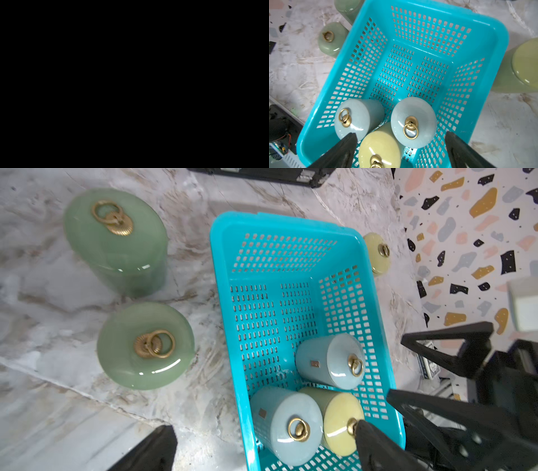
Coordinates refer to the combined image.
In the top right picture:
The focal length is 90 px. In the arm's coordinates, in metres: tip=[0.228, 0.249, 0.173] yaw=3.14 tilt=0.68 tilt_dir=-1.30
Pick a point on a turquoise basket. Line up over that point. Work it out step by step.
Turquoise basket: pixel (496, 43)
Going straight down, the gripper lands at: (409, 124)
Error right in the image ≈ 0.131 m
Error up in the image ≈ 0.112 m
Image right, in the arm's axes = (cos(yaw), sin(yaw)) = (cos(3.14), sin(3.14)) = (-1.000, 0.002)
Image up, in the arm's axes = (-sin(yaw), cos(yaw)) = (-0.002, -1.000)
Move = error right × image right + error up × image up = 0.131 × (-1.000, 0.002) + 0.112 × (-0.002, -1.000) = (-0.131, -0.112) m
New position = tip + move = (0.228, 0.249) + (-0.131, -0.112) = (0.097, 0.137) m
Distance to move = √((-0.131)² + (-0.112)²) = 0.172 m
Already lined up (within 0.02 m)? 0.172 ≥ 0.02, so no
